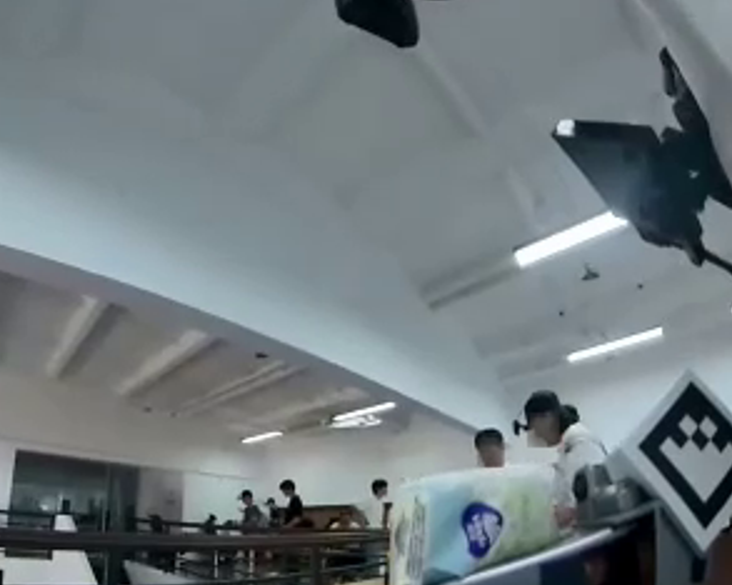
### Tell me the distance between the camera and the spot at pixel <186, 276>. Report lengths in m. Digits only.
1.80

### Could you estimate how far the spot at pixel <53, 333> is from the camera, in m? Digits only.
3.81

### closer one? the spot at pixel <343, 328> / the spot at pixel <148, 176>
spot at pixel <148, 176>

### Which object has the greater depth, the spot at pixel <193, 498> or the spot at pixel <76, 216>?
spot at pixel <193, 498>

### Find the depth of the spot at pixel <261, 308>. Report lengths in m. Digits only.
2.17

